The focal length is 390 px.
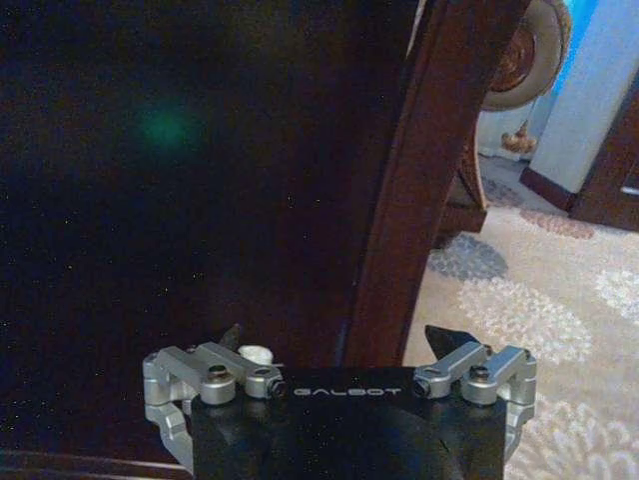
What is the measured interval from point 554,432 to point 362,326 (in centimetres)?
53.4

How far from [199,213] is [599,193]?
6.392 feet

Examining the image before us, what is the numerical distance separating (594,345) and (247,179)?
40.11 inches

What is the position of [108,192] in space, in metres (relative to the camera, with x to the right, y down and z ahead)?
(-0.187, -0.046, 0.349)

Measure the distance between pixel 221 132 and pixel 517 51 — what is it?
94.3cm

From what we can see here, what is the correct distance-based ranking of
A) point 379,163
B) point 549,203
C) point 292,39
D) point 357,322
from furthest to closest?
point 549,203
point 357,322
point 379,163
point 292,39

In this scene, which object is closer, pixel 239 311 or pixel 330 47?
pixel 330 47

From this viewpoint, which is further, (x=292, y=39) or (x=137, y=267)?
(x=137, y=267)

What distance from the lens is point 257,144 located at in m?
0.344

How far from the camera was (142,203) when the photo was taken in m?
0.356

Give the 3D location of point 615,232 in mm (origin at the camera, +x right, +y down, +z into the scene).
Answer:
(1344, -50, 1734)

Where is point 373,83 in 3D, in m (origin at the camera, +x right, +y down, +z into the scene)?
(0.049, -0.135, 0.328)

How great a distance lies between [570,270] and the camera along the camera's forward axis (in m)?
1.321

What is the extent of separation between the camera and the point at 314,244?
0.395m

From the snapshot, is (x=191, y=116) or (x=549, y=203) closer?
(x=191, y=116)

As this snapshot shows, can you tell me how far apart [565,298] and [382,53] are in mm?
1125

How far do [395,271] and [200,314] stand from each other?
0.213 m

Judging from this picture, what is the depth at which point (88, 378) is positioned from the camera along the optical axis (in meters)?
0.432

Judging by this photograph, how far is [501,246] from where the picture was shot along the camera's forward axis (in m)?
1.412

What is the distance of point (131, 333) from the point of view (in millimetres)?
413

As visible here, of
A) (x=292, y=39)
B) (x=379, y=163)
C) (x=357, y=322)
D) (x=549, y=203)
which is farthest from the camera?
(x=549, y=203)

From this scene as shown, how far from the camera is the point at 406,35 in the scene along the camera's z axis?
30.7cm

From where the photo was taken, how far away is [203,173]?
1.147ft
